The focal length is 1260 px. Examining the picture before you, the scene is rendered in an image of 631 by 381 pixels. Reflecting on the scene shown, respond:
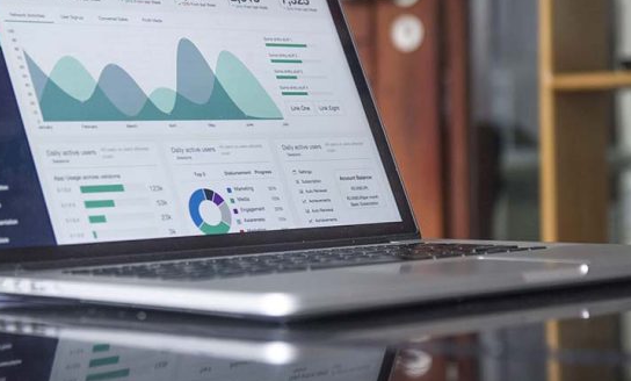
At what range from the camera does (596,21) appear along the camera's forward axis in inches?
92.9

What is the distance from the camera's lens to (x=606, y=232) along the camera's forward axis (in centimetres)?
240

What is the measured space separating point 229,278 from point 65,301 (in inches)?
3.8

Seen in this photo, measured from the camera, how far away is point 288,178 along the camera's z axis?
2.55 feet

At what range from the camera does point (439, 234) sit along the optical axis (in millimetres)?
2722

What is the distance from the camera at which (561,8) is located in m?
2.28

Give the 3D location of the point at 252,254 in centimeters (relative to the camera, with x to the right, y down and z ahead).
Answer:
(-4, 4, 71)

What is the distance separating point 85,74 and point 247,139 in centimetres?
11

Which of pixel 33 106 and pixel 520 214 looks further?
pixel 520 214

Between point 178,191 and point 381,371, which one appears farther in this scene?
point 178,191

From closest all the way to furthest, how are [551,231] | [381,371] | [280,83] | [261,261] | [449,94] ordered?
[381,371]
[261,261]
[280,83]
[551,231]
[449,94]

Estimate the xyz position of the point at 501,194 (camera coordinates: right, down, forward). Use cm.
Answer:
(42, 1, 286)

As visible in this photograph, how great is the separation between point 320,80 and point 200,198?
0.47 feet

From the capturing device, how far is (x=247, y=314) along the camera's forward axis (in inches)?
19.4

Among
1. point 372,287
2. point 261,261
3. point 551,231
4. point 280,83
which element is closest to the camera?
point 372,287

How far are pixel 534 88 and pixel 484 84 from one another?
0.13 metres

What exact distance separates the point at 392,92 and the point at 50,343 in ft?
7.56

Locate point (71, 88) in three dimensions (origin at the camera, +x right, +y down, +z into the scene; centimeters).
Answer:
(-14, -6, 70)

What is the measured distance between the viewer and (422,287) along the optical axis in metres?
0.52

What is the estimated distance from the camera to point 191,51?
0.77 metres

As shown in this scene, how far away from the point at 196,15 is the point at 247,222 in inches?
5.4

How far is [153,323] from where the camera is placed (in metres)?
0.51

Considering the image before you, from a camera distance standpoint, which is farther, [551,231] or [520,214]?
[520,214]
